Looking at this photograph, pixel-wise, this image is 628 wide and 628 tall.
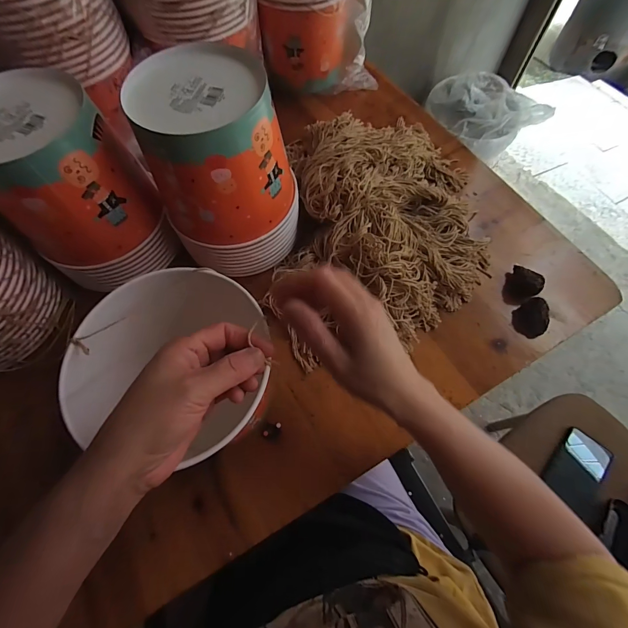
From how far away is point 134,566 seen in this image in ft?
1.065

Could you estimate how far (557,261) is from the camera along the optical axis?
0.447 metres

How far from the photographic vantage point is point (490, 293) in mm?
429

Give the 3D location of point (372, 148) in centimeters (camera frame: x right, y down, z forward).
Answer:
(7.7, -21.9, 43.8)

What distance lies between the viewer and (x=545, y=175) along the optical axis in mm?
1467

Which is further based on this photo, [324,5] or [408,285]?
[324,5]

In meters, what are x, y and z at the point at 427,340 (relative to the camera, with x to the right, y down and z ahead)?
(0.139, 0.032, 0.403)

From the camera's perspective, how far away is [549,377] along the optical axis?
1.046 metres

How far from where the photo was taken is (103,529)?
0.201 meters

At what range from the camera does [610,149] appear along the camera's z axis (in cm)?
169.7

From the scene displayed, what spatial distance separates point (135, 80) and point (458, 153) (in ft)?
1.484

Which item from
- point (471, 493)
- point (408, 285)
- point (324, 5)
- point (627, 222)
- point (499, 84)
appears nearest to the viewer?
point (471, 493)

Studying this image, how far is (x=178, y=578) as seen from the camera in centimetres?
32.0

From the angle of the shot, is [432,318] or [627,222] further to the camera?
[627,222]

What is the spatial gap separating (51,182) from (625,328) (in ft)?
4.927

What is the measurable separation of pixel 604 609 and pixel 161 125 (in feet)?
1.580

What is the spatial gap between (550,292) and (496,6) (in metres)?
1.102

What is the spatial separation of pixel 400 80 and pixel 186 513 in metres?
1.203

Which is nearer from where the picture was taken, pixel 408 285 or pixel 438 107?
pixel 408 285

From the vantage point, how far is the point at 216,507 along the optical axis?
340mm

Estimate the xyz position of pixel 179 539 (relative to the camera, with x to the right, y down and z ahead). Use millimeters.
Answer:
(-134, 226, 332)

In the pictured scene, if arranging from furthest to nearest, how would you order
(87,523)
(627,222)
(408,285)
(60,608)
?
(627,222), (408,285), (60,608), (87,523)

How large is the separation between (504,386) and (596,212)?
98.6 centimetres
